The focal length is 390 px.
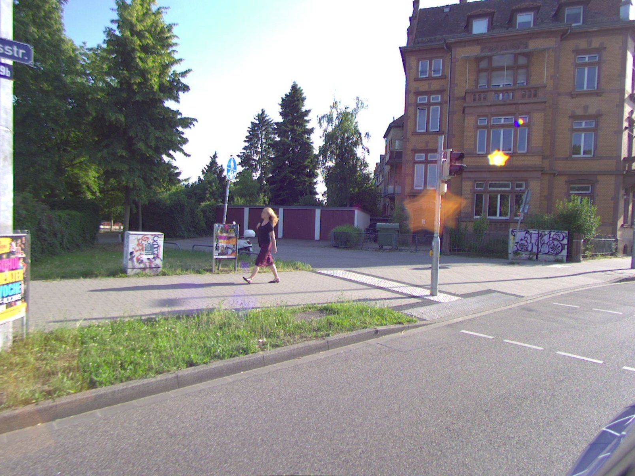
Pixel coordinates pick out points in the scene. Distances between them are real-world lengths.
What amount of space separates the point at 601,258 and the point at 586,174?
6695 mm

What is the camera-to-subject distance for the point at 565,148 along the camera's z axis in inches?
944

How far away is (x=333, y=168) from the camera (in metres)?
44.5

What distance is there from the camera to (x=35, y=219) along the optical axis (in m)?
10.6

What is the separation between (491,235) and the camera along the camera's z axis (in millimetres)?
19989

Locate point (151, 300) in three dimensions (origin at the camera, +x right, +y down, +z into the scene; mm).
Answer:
(-2828, 1023, 6562)

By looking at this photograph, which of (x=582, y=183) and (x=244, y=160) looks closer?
(x=582, y=183)

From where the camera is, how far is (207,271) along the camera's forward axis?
9.84 meters

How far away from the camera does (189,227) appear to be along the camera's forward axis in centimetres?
2637

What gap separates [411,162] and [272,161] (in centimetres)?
3379

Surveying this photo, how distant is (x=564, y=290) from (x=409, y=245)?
45.4 ft

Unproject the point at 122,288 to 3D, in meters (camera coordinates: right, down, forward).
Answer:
(-3.70, 0.93, 7.32)

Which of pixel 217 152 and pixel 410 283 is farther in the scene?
pixel 217 152

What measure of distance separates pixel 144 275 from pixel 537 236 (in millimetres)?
17233

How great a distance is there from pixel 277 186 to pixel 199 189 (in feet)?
53.7

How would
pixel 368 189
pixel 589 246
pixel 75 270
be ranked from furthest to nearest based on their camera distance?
1. pixel 368 189
2. pixel 589 246
3. pixel 75 270

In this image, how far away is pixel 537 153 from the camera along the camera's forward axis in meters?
22.8

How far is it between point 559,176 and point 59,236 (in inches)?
1019

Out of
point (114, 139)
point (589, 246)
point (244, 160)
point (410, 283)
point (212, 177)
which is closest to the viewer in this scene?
point (410, 283)

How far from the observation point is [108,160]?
51.0 ft

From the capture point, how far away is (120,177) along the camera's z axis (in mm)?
15501

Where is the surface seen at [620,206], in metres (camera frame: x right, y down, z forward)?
(17.21, -1.77, 23.30)
